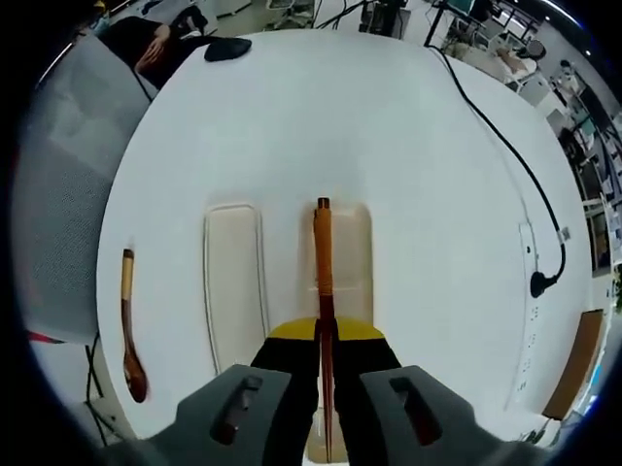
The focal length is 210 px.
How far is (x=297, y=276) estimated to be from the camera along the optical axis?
15.7cm

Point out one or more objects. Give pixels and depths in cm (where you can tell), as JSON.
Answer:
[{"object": "plug", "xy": [539, 285]}, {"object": "wooden spoon", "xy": [127, 330]}, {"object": "beige cutlery case", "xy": [355, 262], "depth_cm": 16.0}, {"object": "black mouse", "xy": [227, 49]}, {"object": "black cable", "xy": [536, 182]}, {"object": "white table", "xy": [389, 136], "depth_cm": 20.1}]

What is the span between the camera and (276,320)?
146 mm

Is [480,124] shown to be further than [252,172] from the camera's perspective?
Yes

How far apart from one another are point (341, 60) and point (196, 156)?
0.260m

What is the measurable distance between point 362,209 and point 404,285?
2.98 inches

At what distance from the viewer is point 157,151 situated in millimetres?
188

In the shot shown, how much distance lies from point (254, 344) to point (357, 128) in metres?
0.229

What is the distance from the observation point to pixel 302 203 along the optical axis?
0.572 feet

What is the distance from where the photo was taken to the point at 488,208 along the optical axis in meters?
0.184

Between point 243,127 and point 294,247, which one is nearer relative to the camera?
point 294,247

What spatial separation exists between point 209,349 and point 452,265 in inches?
9.20

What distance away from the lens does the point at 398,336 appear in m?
0.146

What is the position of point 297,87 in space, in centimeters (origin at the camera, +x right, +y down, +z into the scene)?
(-3.0, -17.9, 21.9)

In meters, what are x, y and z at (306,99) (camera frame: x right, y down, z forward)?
(-0.018, -0.153, 0.212)

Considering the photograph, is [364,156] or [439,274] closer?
[439,274]

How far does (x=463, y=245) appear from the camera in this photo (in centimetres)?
17.0

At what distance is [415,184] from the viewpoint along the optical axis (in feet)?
0.608
